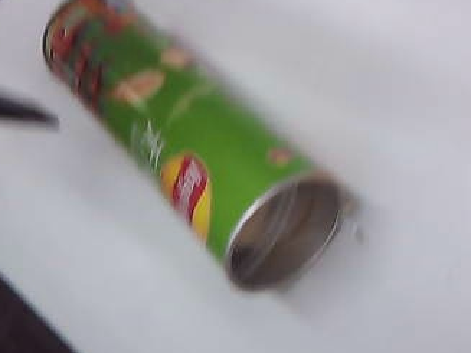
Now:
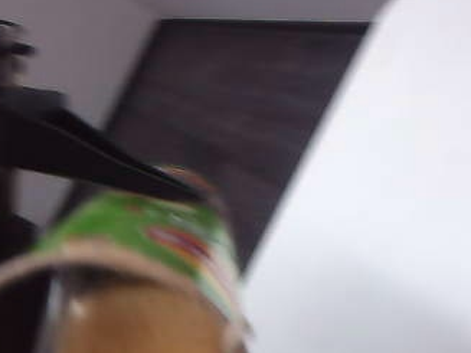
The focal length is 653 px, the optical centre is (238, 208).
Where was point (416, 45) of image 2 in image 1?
out of view
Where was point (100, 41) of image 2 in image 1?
out of view
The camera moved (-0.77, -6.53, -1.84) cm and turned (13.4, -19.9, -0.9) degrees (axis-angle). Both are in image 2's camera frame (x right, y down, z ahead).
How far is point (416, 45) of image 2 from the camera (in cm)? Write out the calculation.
Match in image 1: out of view, so can't triangulate
Depth by eye ≈ 58.8 cm
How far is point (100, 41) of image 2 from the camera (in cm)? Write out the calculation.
Match in image 1: out of view, so can't triangulate
Depth by eye ≈ 279.9 cm
